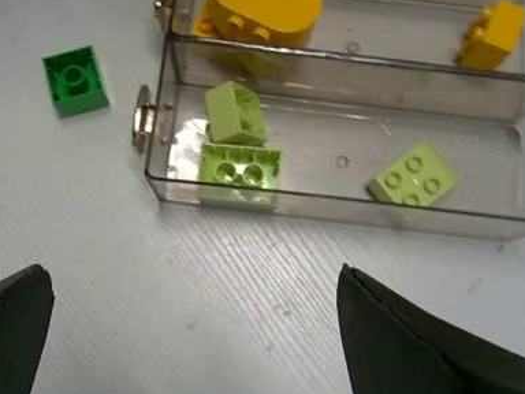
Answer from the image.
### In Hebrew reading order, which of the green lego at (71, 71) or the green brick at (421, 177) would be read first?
the green brick

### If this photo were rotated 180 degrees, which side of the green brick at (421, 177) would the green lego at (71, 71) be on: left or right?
right

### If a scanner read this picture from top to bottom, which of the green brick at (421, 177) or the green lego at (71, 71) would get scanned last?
the green brick

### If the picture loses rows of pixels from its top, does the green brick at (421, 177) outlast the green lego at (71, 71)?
yes

